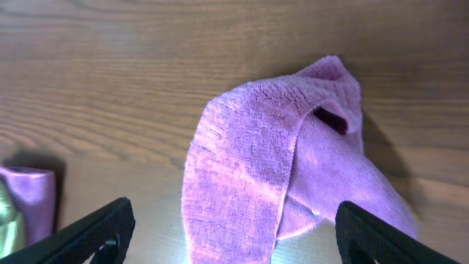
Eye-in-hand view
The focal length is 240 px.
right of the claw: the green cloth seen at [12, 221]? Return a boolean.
False
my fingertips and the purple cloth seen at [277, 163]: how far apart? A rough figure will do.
100 mm
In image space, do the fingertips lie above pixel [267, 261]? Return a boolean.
True
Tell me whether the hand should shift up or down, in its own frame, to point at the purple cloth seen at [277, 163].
Down
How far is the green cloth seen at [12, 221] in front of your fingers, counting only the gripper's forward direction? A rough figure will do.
144 mm
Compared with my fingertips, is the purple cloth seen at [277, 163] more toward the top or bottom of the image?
Top
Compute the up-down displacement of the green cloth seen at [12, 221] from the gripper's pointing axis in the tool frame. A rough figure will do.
150 mm down
